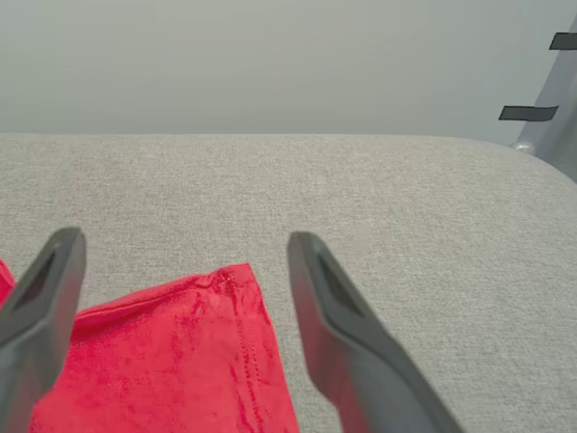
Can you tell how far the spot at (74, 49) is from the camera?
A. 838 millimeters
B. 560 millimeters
B
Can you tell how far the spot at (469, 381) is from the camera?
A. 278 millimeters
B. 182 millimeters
A
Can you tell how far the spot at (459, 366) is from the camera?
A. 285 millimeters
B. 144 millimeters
A
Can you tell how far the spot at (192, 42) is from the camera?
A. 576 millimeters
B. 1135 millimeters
A
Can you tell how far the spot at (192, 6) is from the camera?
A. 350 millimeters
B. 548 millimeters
B
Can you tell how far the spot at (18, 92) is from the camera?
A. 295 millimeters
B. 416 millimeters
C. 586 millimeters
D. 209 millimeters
C
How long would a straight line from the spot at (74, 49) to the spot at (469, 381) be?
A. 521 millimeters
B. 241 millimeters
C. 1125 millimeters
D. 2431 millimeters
A
